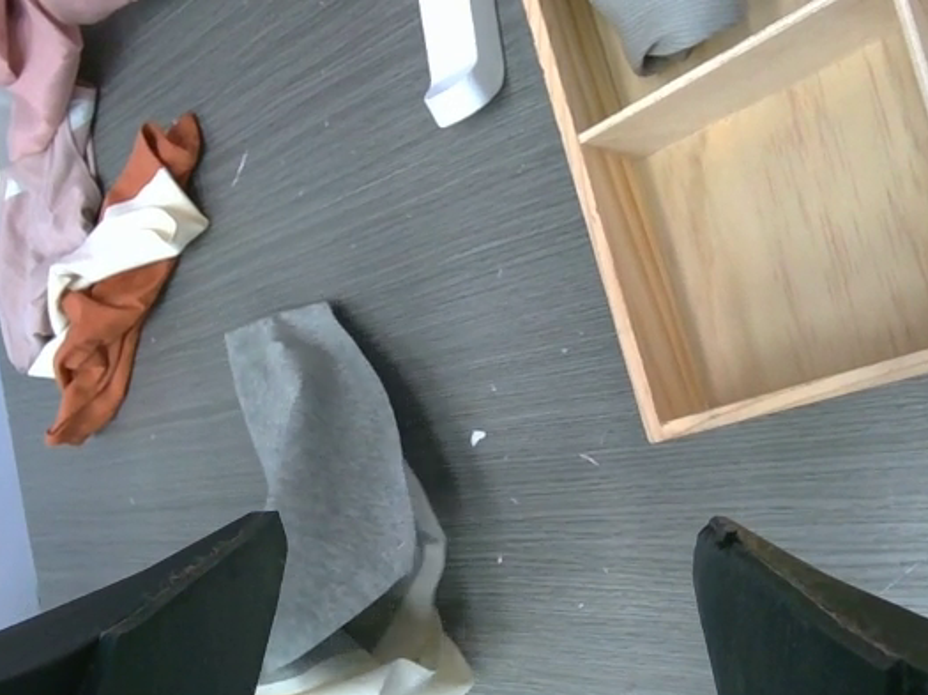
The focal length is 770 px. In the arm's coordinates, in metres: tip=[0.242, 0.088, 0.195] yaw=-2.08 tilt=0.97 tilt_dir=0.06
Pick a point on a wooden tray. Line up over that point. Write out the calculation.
Wooden tray: at (916, 186)
Going straight down, the gripper lands at: (781, 441)
Gap right in the image ~ 0.044 m
Gap up in the image ~ 0.090 m
Image right, in the arm's axes = (cos(yaw), sin(yaw)) = (cos(-2.08), sin(-2.08)) = (-0.487, -0.873)
Image up, in the arm's axes = (-sin(yaw), cos(yaw)) = (0.873, -0.487)
Move = gap right * image right + gap up * image up = 0.044 * (-0.487, -0.873) + 0.090 * (0.873, -0.487) = (0.057, -0.082) m
Target = tip + move = (0.242, 0.088) + (0.057, -0.082) = (0.299, 0.006) m
Length of the move = sqrt(0.057**2 + (-0.082)**2) = 0.100 m
Lined up already (within 0.02 m)? 0.100 >= 0.02, so no
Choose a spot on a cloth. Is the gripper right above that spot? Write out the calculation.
Cloth: at (365, 658)
Going straight down, the gripper lands at: (781, 441)
Gap right in the image ~ -0.161 m
Gap up in the image ~ -0.105 m
Image right, in the arm's axes = (cos(yaw), sin(yaw)) = (cos(-2.08), sin(-2.08)) = (-0.487, -0.873)
Image up, in the arm's axes = (-sin(yaw), cos(yaw)) = (0.873, -0.487)
Move = gap right * image right + gap up * image up = -0.161 * (-0.487, -0.873) + (-0.105) * (0.873, -0.487) = (-0.013, 0.192) m
Target = tip + move = (0.242, 0.088) + (-0.013, 0.192) = (0.229, 0.280) m
Length of the move = sqrt((-0.013)**2 + 0.192**2) = 0.192 m
Lined up (within 0.02 m)? 0.192 >= 0.02, so no
